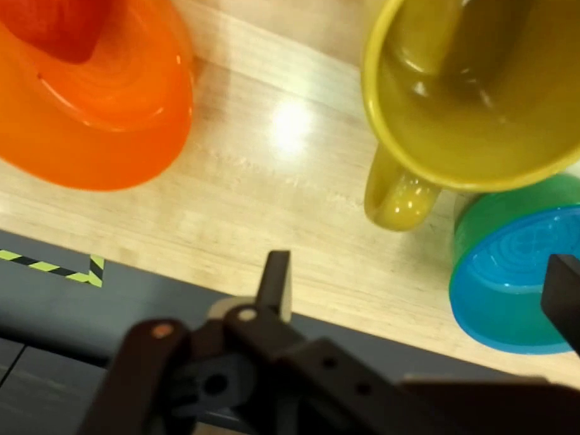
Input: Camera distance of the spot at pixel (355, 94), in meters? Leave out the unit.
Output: 0.254
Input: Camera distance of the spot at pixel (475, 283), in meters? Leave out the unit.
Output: 0.308
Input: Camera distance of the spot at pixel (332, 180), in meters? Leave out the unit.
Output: 0.289
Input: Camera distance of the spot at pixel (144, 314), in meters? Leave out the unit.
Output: 1.958
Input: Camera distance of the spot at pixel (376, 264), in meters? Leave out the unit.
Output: 0.330
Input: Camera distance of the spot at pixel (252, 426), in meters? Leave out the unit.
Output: 0.110
